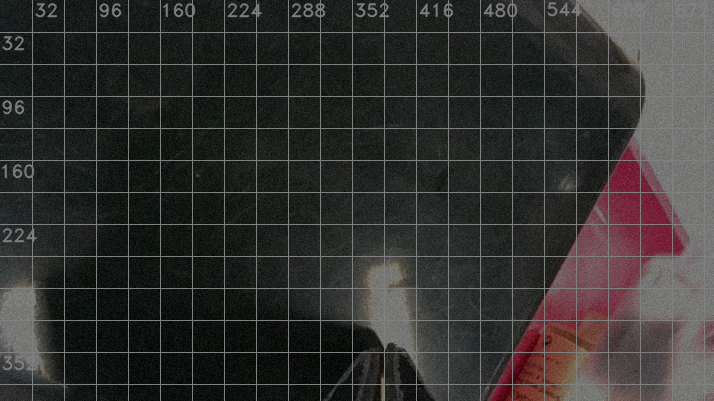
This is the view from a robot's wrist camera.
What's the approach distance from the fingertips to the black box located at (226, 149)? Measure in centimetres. Roughly 3.3 cm
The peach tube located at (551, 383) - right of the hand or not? Yes
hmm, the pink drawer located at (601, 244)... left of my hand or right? Right
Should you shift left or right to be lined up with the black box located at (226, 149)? Left
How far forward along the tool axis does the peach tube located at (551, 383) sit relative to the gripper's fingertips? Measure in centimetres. Roughly 4.3 cm
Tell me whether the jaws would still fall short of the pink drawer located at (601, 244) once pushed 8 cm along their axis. Yes
